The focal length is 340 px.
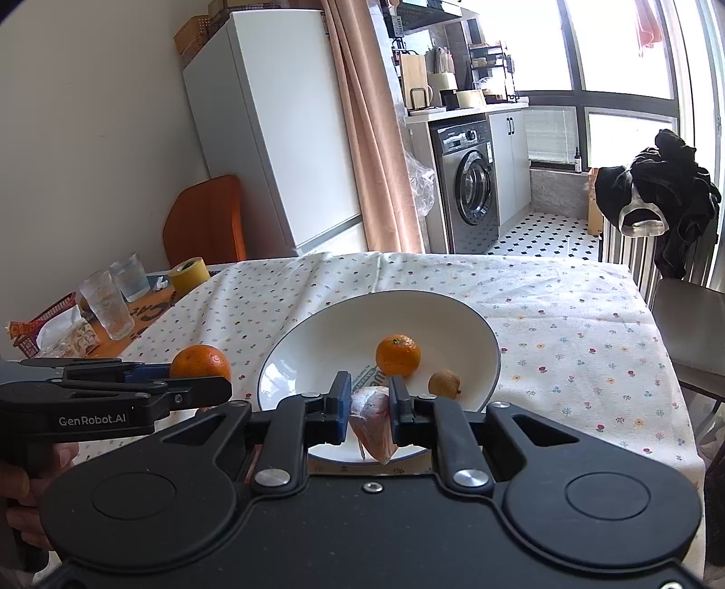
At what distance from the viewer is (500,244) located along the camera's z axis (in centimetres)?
213.2

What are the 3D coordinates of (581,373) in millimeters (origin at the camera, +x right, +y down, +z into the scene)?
(185, 66, 253)

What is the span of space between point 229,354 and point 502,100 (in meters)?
2.561

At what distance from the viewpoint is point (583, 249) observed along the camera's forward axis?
185.6 centimetres

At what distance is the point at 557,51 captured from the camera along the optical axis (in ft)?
5.758

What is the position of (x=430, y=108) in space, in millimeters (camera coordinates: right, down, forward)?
(305, -1010, 1572)

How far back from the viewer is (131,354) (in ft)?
1.413

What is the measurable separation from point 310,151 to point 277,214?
0.812ft

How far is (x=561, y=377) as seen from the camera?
257mm

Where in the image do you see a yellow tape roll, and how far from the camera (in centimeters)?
(189, 274), 58.5 centimeters

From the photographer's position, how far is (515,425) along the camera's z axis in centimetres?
7.5

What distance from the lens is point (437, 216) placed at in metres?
1.643

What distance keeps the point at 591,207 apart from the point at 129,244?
2670 millimetres

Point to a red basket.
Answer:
(45, 317)

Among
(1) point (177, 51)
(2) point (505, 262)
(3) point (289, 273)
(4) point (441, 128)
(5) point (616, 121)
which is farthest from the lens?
(5) point (616, 121)

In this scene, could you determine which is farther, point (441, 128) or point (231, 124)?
point (441, 128)

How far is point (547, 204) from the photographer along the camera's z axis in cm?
243.2

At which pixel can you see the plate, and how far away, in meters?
(317,335), 0.348 meters

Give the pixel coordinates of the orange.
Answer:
(200, 361)

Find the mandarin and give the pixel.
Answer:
(398, 355)

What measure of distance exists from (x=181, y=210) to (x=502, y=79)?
2.417 m

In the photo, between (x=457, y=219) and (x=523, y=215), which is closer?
(x=457, y=219)
